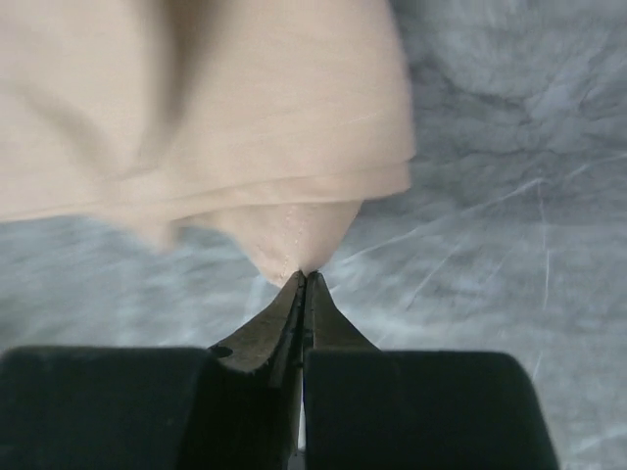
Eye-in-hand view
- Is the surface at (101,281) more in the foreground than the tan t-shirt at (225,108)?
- no
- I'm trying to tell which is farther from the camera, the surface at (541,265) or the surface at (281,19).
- the surface at (541,265)
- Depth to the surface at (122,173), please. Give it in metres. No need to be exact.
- 0.18 meters
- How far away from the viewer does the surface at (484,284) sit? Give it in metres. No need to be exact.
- 0.18 meters
